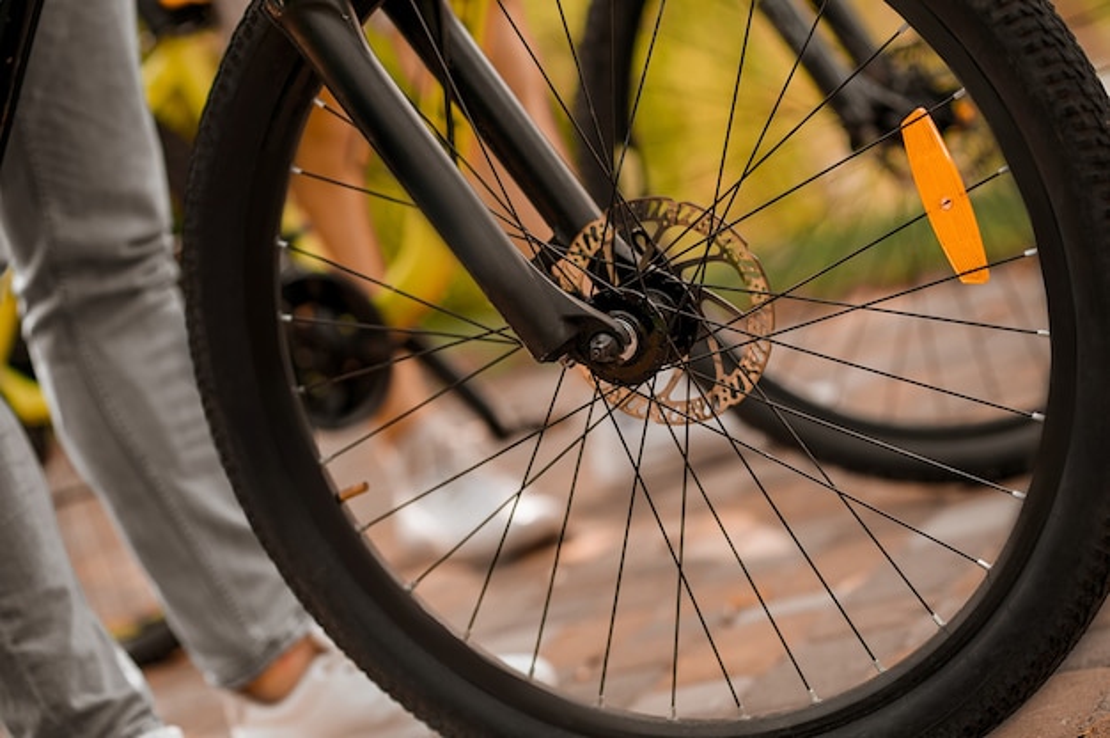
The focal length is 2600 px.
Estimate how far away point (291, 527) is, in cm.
214.9
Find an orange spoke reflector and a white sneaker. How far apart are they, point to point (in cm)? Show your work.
Orange spoke reflector: at (944, 197), depth ~ 195.4 cm
White sneaker: at (465, 499), depth ~ 327.5 cm
Gap across the image ~ 50.0 cm
Depth gap = 327.5 - 195.4 = 132.1 cm
Total distance = sqrt(gap across the image**2 + depth gap**2) = sqrt(50.0**2 + 132.1**2) = 141.2 cm
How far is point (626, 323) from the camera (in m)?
1.998
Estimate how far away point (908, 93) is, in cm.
277.1
